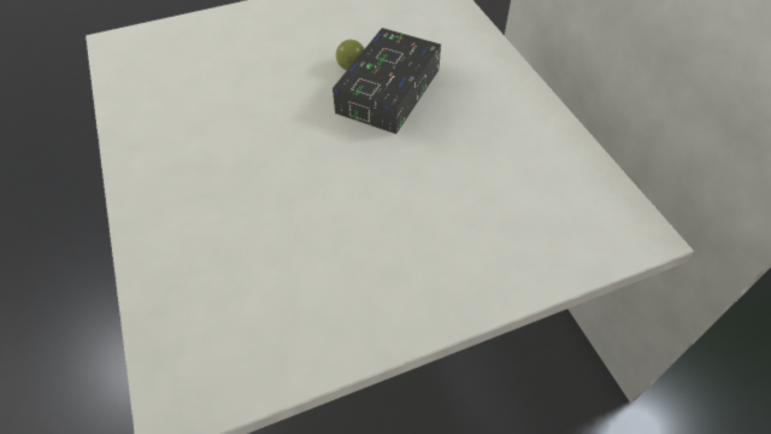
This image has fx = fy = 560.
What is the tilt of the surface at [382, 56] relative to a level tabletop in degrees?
0°
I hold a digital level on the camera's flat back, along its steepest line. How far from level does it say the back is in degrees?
37°
